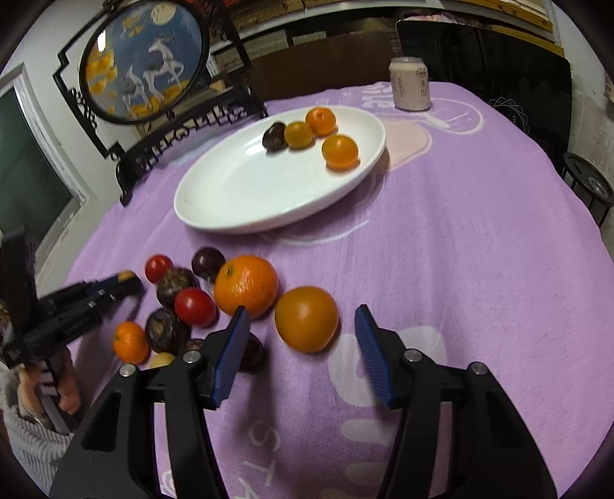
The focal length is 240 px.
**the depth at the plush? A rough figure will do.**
I can't spot any plush.

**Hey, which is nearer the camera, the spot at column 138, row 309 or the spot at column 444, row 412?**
The spot at column 444, row 412

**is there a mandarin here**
Yes

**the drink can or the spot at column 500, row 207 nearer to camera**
The spot at column 500, row 207

